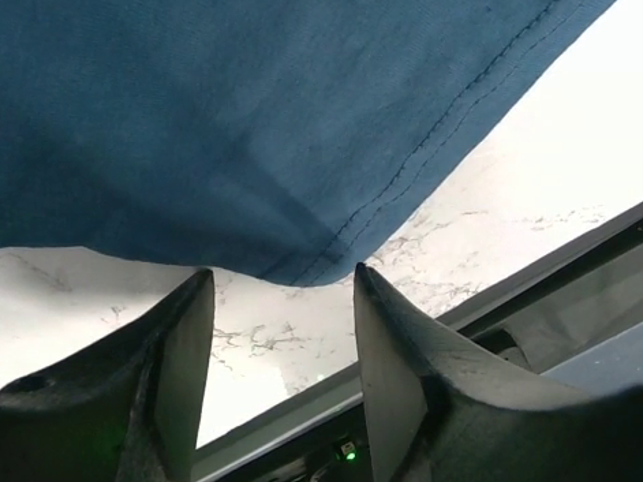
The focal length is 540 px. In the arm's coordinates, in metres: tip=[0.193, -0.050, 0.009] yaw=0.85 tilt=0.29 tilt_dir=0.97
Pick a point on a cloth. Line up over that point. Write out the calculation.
Cloth: pixel (228, 74)
Where the gripper would land: (277, 269)
Error right in the image ≈ -0.008 m
Error up in the image ≈ 0.067 m
Image right, in the arm's axes = (cos(yaw), sin(yaw)) = (cos(0.85), sin(0.85)) = (0.660, 0.751)
Image up, in the arm's axes = (-sin(yaw), cos(yaw)) = (-0.751, 0.660)
Move = error right × image right + error up × image up = -0.008 × (0.660, 0.751) + 0.067 × (-0.751, 0.660) = (-0.056, 0.038) m
New position = tip + move = (0.193, -0.050) + (-0.056, 0.038) = (0.137, -0.012) m
Distance to move = √((-0.056)² + 0.038²) = 0.068 m
Lined up before the move (within 0.02 m)? 0.068 ≥ 0.02, so no
